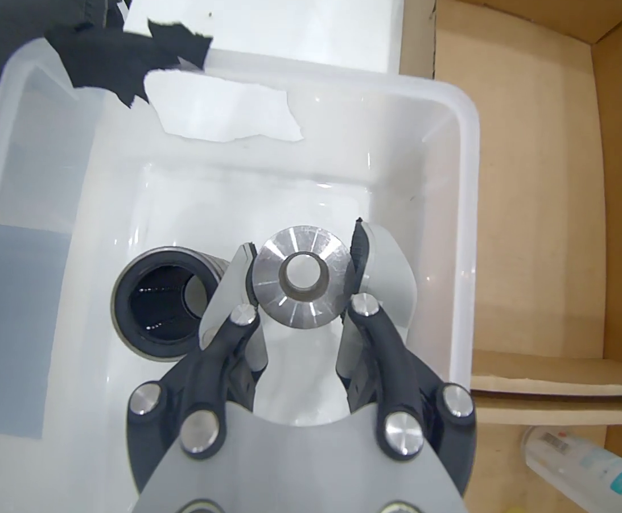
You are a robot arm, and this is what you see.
Estimate depth: the spot at (519, 510).
[A] 19.2 centimetres
[B] 28.3 centimetres
[C] 41.7 centimetres
A
How big is the depth gap between the spot at (389, 210) and the spot at (70, 67)?
[A] 5.3 centimetres
[B] 7.7 centimetres
[C] 3.7 centimetres
B
The spot at (356, 48) is it farther from camera than the spot at (374, 354)?
[A] No
[B] Yes
B
Where along the depth axis is the spot at (489, 467), counting from the camera?
[A] 19.4 centimetres
[B] 10.7 centimetres
[C] 6.0 centimetres
[D] 34.9 centimetres
A
Please estimate how far the spot at (386, 203) lies from the spot at (489, 467).
[A] 90.9 centimetres
[B] 34.3 centimetres
[C] 21.1 centimetres
[D] 55.9 centimetres
C
In this picture, how far from the camera is the spot at (386, 203)?
[A] 86.9 centimetres
[B] 40.5 centimetres
[C] 186.2 centimetres
[D] 18.9 centimetres
D
What is the direct line distance between the spot at (389, 210) and the spot at (70, 67)?
[A] 18.1 centimetres
[B] 9.0 centimetres
A
